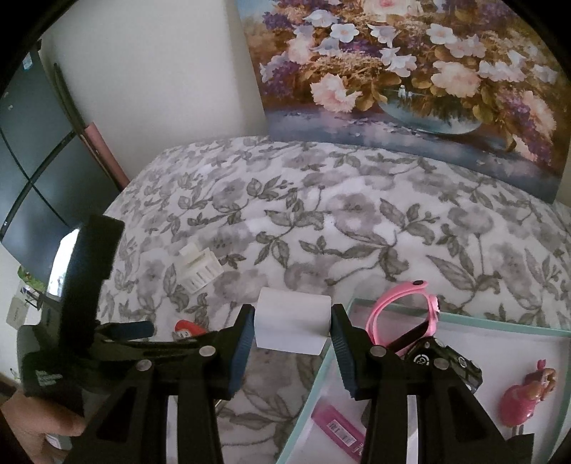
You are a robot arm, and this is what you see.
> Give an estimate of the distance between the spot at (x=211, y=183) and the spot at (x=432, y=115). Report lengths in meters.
roughly 0.395 m
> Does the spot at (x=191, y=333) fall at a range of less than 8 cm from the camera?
No.
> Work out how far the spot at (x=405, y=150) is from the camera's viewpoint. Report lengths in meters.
0.296 m, roughly.
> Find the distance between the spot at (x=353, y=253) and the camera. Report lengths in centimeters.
Its depth is about 21.9 cm.
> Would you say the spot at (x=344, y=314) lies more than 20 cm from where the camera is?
No.
